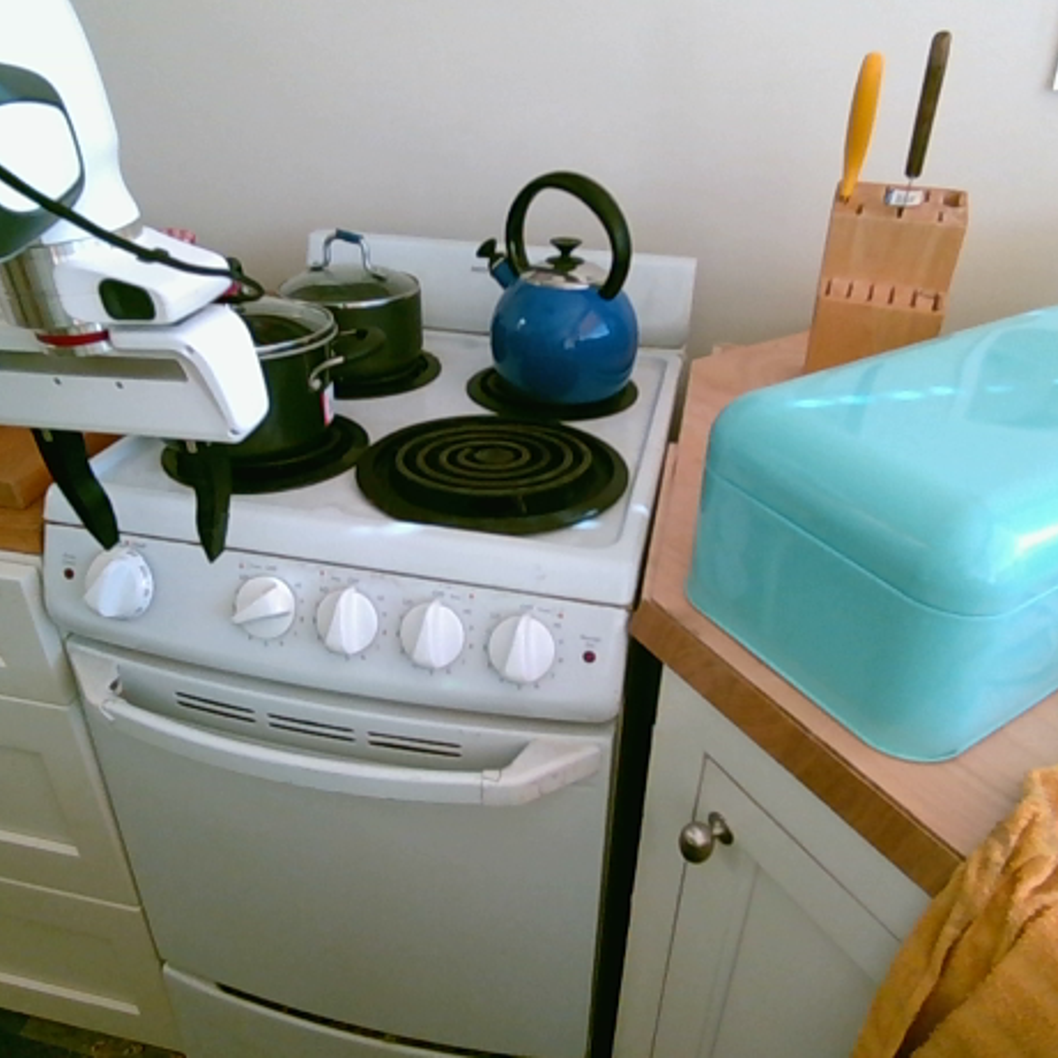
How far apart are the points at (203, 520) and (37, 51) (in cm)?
27.6
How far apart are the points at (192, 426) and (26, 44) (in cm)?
20.9
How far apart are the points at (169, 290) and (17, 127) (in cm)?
10.4
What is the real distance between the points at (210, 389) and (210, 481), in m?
0.078
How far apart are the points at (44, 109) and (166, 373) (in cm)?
15.3
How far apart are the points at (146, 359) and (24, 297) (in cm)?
6.9
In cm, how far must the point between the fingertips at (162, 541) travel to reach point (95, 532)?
4.5
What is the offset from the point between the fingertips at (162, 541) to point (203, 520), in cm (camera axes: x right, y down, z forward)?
4.1, -1.5, -3.6
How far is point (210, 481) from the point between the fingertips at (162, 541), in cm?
7.9
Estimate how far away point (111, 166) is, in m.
0.497
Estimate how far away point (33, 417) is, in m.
0.572
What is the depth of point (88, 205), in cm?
48.3
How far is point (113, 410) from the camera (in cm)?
55.1
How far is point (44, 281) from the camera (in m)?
0.487
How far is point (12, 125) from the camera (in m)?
0.401
